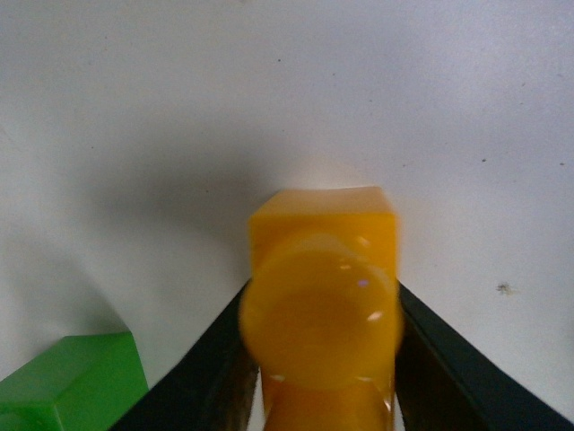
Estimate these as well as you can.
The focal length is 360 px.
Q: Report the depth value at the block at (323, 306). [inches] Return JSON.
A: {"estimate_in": 2.6}
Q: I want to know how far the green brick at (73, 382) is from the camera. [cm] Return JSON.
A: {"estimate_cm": 10.5}
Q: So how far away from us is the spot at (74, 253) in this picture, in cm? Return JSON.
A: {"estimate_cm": 13.0}
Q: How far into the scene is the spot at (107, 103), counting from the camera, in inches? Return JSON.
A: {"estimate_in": 4.5}
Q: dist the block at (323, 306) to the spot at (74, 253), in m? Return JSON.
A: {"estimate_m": 0.106}
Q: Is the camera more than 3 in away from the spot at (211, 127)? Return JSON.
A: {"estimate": true}
